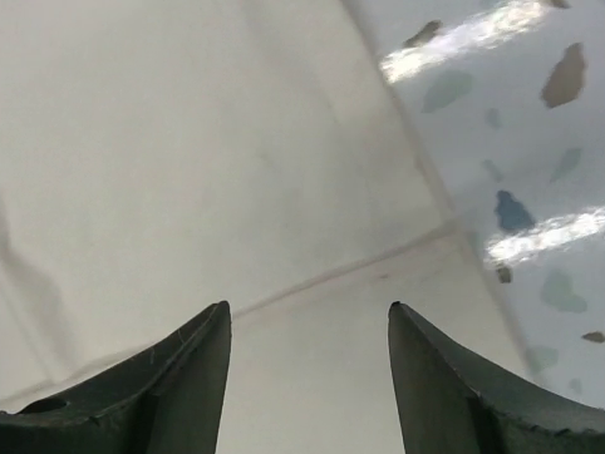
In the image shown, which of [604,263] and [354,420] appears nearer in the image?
[604,263]

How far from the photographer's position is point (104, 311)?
0.254 meters

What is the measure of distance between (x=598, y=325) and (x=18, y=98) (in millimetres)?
277

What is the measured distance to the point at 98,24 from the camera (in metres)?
0.218

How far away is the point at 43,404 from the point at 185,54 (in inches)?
6.66

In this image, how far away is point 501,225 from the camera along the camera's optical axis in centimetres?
19.6

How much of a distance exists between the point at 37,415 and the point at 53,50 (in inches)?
8.14

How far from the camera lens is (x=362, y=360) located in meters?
0.225

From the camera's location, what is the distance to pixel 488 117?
0.617 feet

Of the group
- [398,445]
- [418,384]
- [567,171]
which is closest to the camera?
[418,384]

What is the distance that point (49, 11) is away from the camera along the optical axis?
0.222 m

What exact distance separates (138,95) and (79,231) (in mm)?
75

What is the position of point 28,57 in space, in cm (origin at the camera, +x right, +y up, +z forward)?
(-12.5, 7.7, 23.0)

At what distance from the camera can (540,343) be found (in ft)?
0.666

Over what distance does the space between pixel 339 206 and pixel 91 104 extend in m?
0.122

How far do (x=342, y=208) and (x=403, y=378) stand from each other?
0.101 meters

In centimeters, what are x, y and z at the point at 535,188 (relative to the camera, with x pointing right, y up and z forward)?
(9.0, 1.5, 19.0)

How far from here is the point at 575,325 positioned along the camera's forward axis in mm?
198

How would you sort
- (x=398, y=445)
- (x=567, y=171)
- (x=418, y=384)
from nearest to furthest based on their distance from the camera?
(x=418, y=384) < (x=567, y=171) < (x=398, y=445)

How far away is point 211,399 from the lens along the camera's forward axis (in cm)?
11.8

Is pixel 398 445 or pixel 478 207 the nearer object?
pixel 478 207

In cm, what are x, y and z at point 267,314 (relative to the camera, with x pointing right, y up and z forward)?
(-1.6, -4.1, 23.1)
